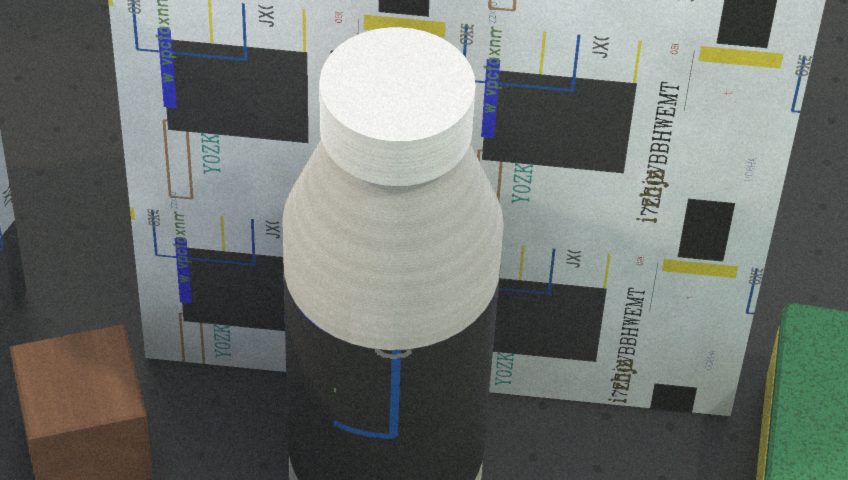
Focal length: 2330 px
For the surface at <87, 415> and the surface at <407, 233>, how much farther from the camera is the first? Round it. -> 7 centimeters
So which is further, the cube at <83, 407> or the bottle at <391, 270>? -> The cube
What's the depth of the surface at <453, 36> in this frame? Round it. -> 48 centimeters
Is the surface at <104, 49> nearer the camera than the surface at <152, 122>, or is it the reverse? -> The surface at <152, 122>
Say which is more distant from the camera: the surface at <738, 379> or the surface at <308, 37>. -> The surface at <738, 379>
